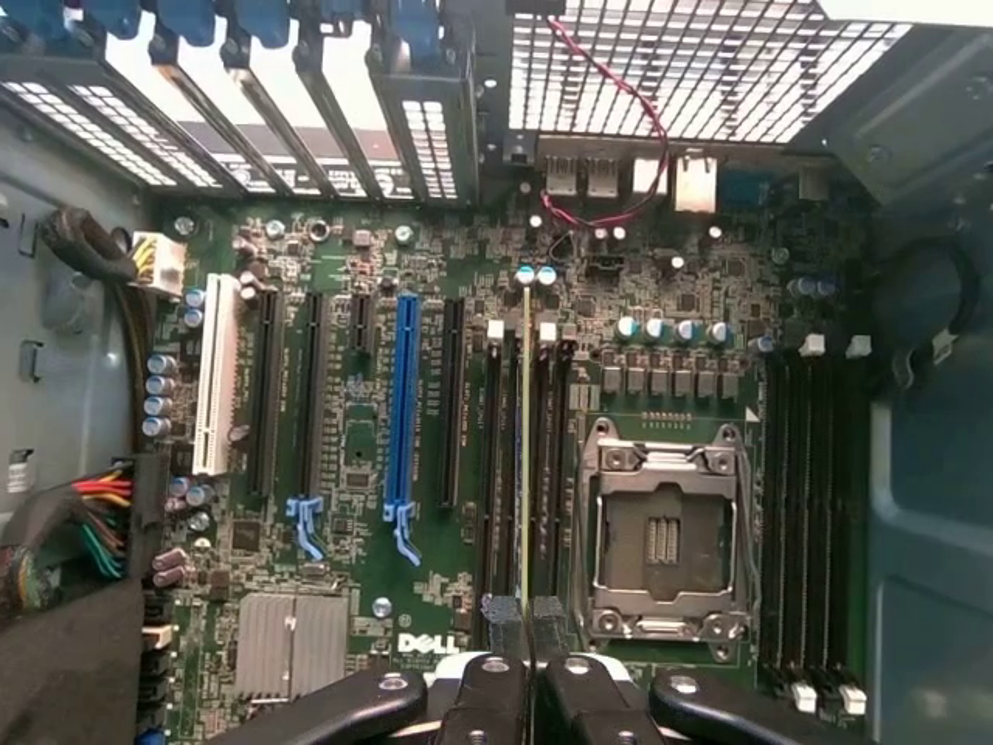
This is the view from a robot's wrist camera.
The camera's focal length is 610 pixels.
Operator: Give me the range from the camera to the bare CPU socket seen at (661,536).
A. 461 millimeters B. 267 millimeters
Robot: B.
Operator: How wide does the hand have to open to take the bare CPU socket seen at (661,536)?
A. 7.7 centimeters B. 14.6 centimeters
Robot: A.
